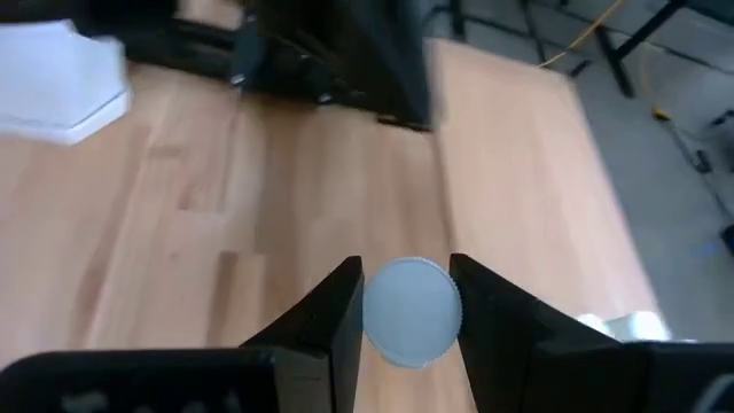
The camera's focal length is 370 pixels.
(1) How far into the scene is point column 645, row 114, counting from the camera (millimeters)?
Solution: approx. 2528mm
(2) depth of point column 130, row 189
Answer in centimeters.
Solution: approx. 35.6cm
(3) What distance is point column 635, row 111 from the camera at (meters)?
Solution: approx. 2.495m
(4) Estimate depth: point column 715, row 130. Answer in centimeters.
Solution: approx. 276.0cm
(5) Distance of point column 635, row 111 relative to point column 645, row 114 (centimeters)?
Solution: approx. 9.3cm
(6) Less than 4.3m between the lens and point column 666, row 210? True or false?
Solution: true
